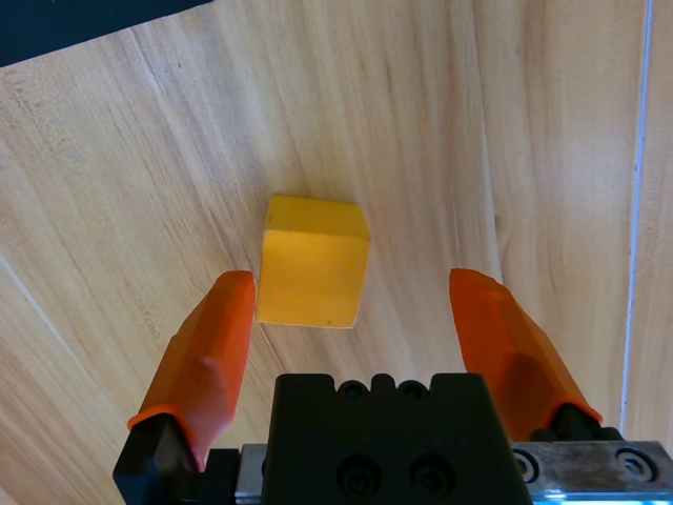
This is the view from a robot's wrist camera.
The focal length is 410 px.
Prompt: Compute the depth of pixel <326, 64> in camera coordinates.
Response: 15.7 cm

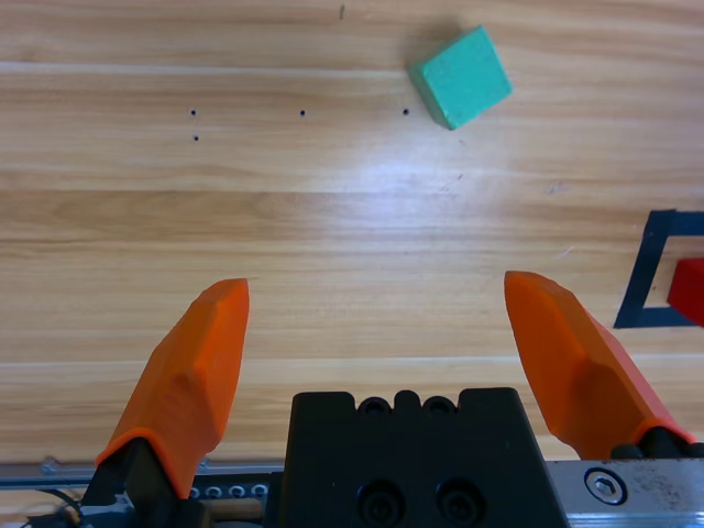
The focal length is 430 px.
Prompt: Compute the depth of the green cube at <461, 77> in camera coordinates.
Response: 23.6 cm

